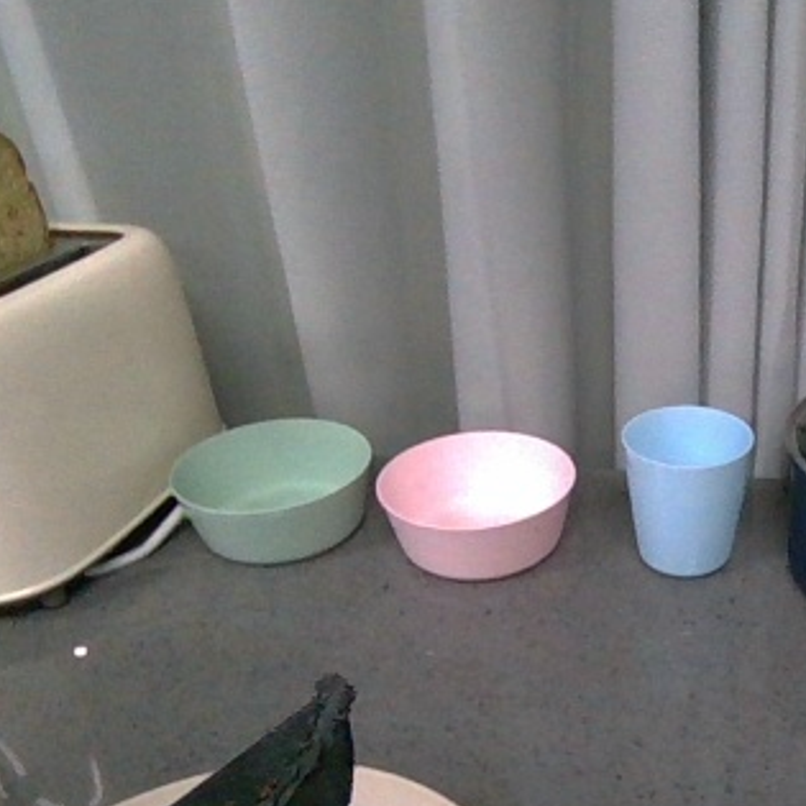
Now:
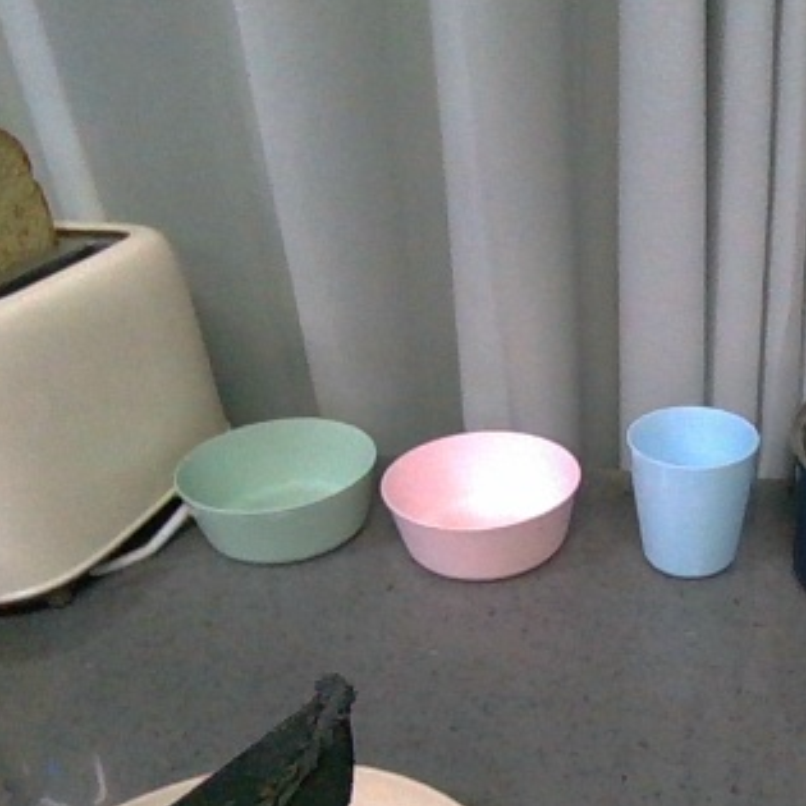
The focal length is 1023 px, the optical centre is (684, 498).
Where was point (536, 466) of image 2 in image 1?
[531, 466]
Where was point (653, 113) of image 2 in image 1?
[647, 113]
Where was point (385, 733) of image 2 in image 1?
[380, 733]
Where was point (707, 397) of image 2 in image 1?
[702, 397]
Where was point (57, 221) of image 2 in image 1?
[51, 222]
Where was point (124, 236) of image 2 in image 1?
[118, 237]
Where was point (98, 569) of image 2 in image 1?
[93, 570]
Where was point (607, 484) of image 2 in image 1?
[603, 484]
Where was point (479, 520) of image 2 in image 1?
[475, 520]
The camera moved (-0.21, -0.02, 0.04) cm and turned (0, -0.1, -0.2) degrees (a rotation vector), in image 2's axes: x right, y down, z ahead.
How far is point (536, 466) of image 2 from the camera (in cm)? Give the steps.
Same point in image 1: (531, 466)
Lens distortion: small
Without the rotation = (531, 466) rotated by (0, 0.1, 0.2) degrees = (533, 465)
Parallax in x = 533 - 536 = -3 px, too small to triangulate
Depth: about 65.9 cm
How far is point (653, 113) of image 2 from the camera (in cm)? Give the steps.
Same point in image 1: (647, 113)
Lens distortion: small
Without the rotation = (647, 113) rotated by (0, 0.1, 0.2) degrees = (650, 113)
Parallax in x = 650 - 653 = -3 px, too small to triangulate
Depth: about 56.2 cm
